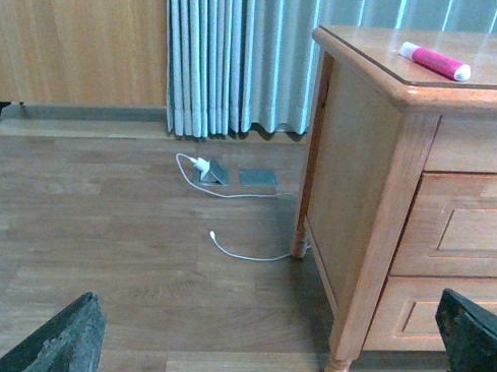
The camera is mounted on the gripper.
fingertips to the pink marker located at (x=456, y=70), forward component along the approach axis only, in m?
0.336 m

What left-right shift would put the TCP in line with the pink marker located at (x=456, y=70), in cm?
right by 21.7 cm

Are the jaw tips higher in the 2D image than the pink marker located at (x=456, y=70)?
no

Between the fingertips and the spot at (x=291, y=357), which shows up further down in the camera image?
the spot at (x=291, y=357)

